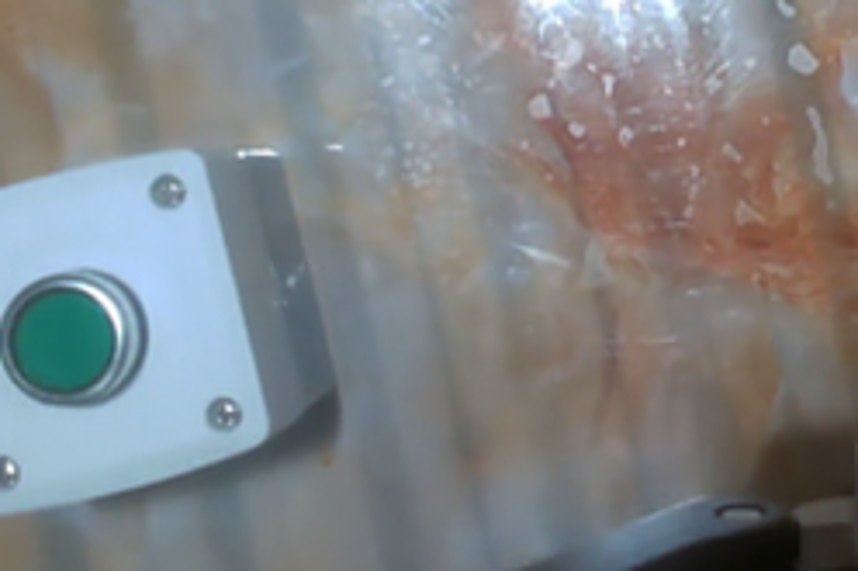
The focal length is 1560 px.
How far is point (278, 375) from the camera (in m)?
0.38
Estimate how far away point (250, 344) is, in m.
0.36
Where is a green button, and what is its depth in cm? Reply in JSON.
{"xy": [60, 340], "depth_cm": 35.1}
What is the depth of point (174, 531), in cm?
43.4
